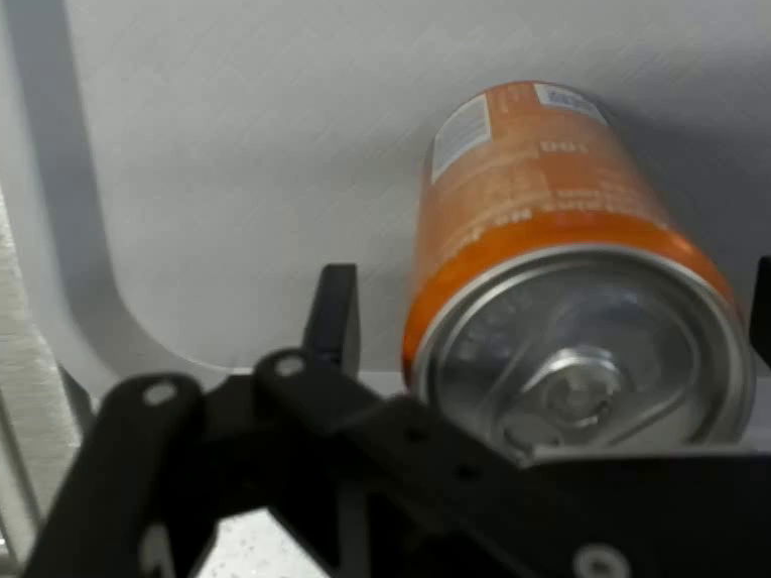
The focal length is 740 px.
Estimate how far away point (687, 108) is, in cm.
20.3
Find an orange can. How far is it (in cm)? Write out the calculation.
Position in the image: (574, 339)
Edge pixels: (414, 278), (704, 255)
Span in the image = √((704 − 414)² + (278 − 255)²) = 291 px
True span ≈ 4.6 cm
Depth = focal length × true span ÷ span in the image = 740 × 4.6 ÷ 291 = 11.7 cm
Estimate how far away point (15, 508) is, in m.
0.27
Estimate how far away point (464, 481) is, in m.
0.08
